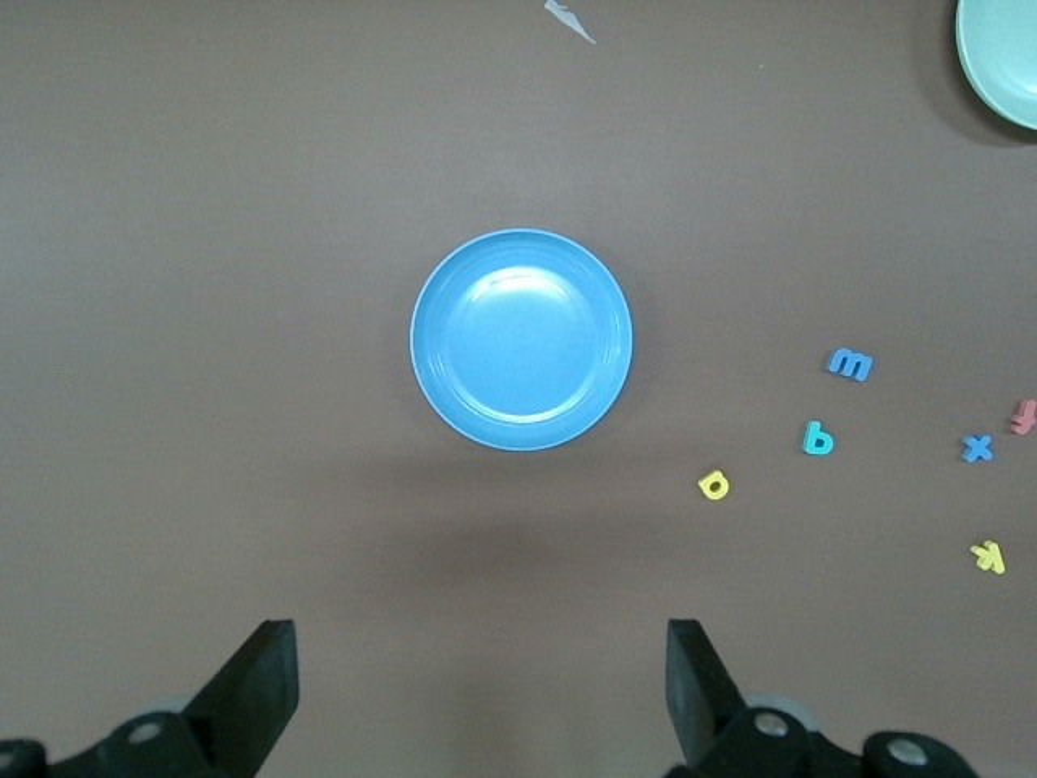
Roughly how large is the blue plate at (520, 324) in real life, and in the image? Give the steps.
Physical span ~ 19.6 cm
Opposite edges: (520, 229), (520, 449)
Apparent span = 449 - 229 = 220 px
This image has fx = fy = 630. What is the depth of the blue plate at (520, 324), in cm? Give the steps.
Depth = focal length * physical span / apparent span = 630 * 19.6 / 220 = 56.1 cm
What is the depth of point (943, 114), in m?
0.55
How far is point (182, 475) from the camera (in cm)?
60.3
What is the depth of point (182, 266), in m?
0.57
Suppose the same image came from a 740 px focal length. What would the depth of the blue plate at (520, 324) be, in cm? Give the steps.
Depth = focal length * physical span / apparent span = 740 * 19.6 / 220 = 65.9 cm
